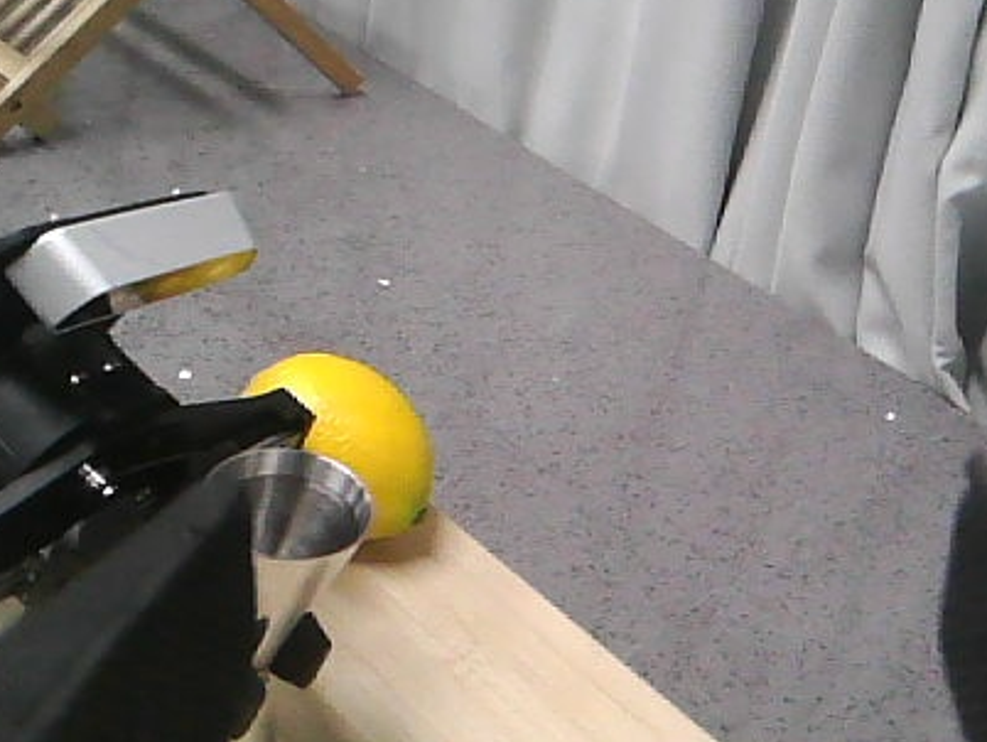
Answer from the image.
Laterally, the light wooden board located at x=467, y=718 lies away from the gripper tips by 5.1 cm to the left.
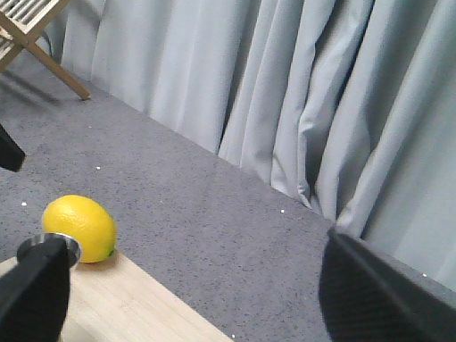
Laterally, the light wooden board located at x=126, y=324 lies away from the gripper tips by 7.1 cm to the left.
